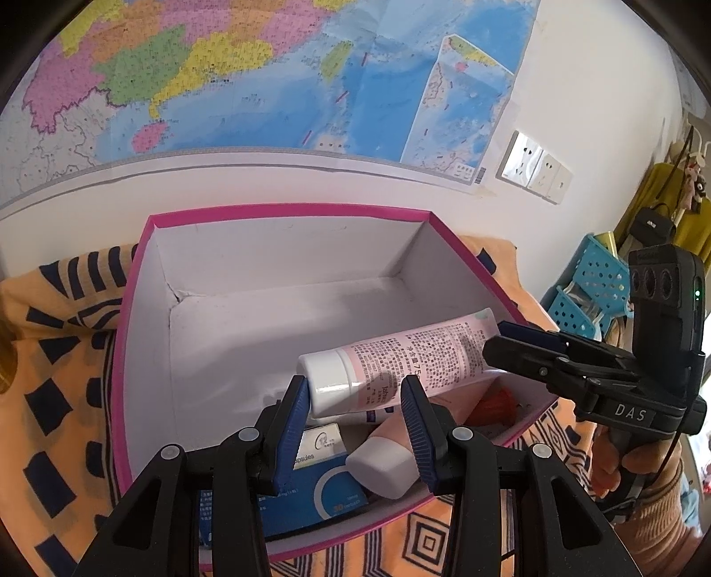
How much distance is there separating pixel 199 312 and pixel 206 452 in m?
0.211

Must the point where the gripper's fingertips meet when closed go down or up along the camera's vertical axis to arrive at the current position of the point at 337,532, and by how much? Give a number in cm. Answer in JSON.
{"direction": "down", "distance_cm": 6.6}

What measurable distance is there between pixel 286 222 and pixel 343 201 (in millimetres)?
95

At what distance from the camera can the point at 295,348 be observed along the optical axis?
250 millimetres

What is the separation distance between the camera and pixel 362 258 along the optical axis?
31.0 centimetres

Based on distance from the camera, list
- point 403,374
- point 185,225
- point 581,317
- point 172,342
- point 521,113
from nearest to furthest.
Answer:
point 403,374 → point 185,225 → point 172,342 → point 521,113 → point 581,317

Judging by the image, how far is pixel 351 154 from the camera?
257 mm

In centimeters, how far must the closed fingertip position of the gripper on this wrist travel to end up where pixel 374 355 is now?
1.6

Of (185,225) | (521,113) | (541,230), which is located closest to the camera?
(185,225)

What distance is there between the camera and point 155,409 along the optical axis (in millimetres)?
136

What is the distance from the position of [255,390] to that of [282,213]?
0.509ft

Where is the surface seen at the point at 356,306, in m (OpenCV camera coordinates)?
(0.000, -0.006, 0.305)

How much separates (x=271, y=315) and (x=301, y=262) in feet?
0.208

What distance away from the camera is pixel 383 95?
213 millimetres

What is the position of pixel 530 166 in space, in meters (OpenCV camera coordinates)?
(0.288, -0.241, 0.338)

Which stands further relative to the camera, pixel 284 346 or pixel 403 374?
pixel 284 346

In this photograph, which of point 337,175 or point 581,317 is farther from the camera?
point 581,317

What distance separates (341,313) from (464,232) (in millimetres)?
262

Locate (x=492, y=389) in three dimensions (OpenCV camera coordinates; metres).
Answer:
(0.125, 0.072, 0.224)

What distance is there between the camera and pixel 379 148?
261mm

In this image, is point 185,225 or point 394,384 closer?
point 394,384

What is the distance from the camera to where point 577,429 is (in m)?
0.260

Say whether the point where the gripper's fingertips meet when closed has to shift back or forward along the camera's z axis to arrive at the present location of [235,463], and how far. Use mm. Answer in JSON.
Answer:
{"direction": "back", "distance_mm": 70}

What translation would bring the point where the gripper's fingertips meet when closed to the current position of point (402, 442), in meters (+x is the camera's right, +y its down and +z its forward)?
(0.028, 0.043, 0.017)

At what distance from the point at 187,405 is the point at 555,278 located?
97.2cm

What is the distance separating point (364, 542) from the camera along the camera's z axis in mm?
150

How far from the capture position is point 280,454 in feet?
0.229
